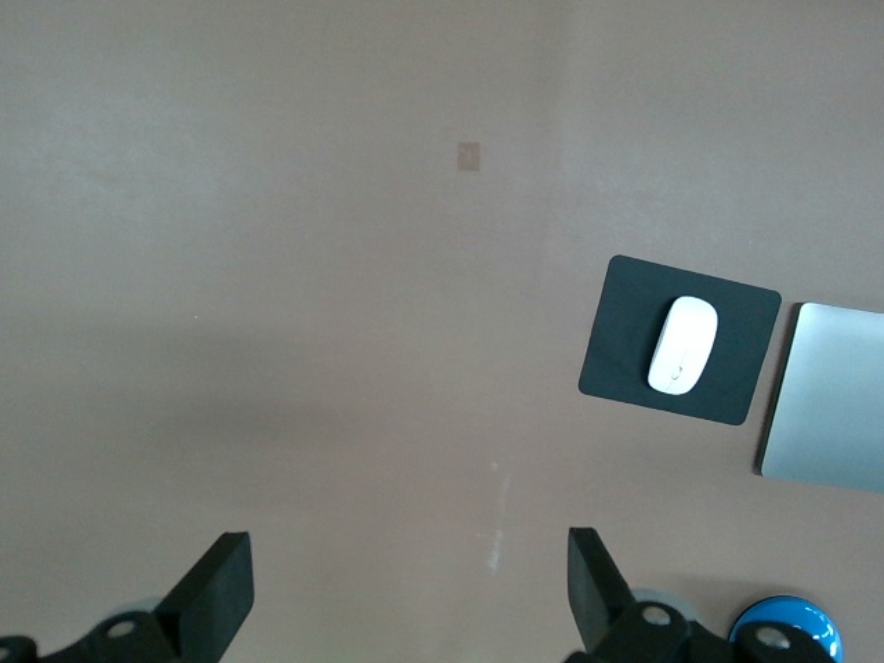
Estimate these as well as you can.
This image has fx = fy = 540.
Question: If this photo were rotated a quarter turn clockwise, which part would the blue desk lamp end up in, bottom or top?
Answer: Bottom

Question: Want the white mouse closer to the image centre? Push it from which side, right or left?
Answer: Right

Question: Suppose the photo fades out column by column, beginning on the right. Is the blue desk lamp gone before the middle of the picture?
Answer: Yes

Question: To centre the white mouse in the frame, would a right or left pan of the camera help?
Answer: Right

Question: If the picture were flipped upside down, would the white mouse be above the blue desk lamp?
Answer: No

